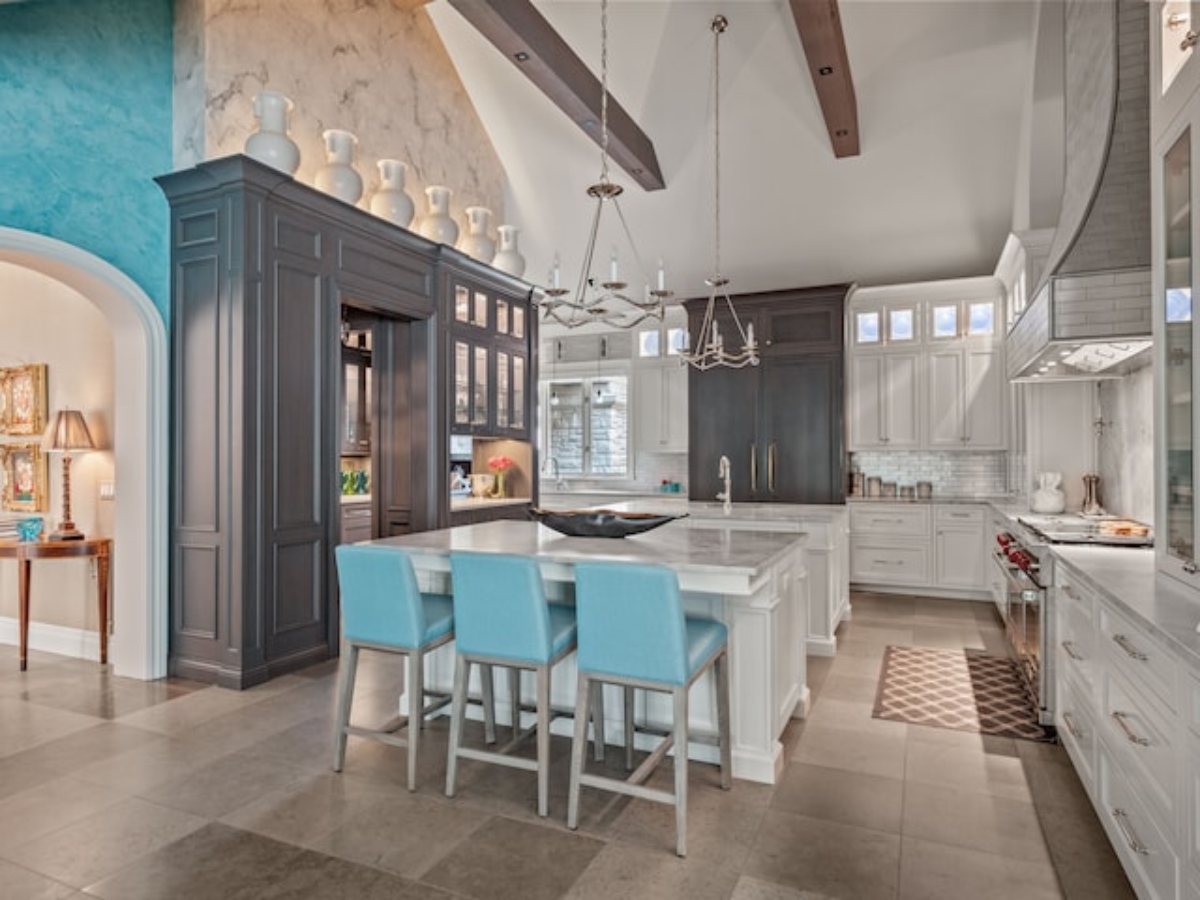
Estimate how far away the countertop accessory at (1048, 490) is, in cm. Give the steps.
Opposite edges: (1048, 471), (1048, 514)
Real size ≈ 30.3 cm
Apparent size = 514 - 471 = 43 px
Focal length ≈ 720 px
Depth = focal length · real size / apparent size = 720 · 30.3 / 43 = 507.3 cm
